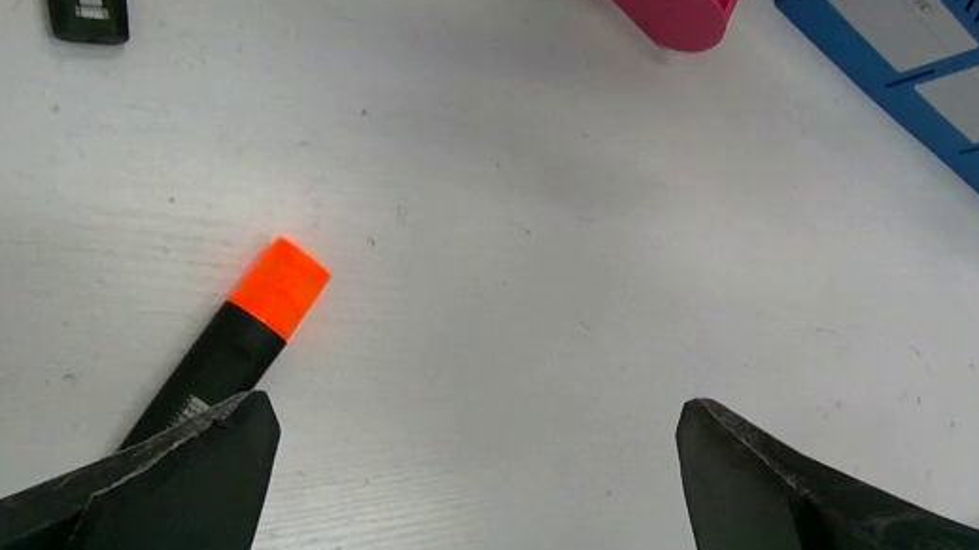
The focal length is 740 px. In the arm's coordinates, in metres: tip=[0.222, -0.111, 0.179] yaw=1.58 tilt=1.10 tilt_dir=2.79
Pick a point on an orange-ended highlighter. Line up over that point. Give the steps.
Orange-ended highlighter: at (252, 329)
Going straight down, the gripper lands at: (245, 408)
Error right in the picture ~ -0.004 m
Error up in the picture ~ 0.029 m
Picture right, in the arm's axes = (cos(yaw), sin(yaw)) = (cos(1.58), sin(1.58)) = (-0.009, 1.000)
Picture up, in the arm's axes = (-sin(yaw), cos(yaw)) = (-1.000, -0.009)
Move = error right * picture right + error up * picture up = -0.004 * (-0.009, 1.000) + 0.029 * (-1.000, -0.009) = (-0.029, -0.004) m
Target = tip + move = (0.222, -0.111) + (-0.029, -0.004) = (0.193, -0.115) m
Length of the move = sqrt((-0.029)**2 + (-0.004)**2) = 0.029 m
Lined up before the move (within 0.02 m)? 0.029 >= 0.02, so no
